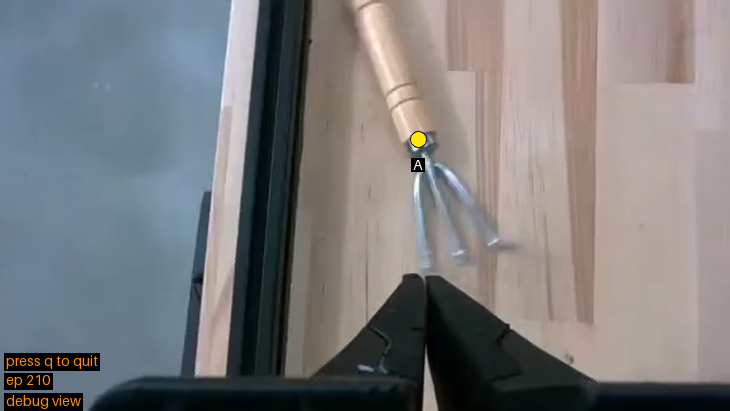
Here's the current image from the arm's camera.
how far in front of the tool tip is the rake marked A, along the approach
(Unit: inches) Around 4.1 inches
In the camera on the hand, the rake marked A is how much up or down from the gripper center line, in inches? Up: 1.1 inches
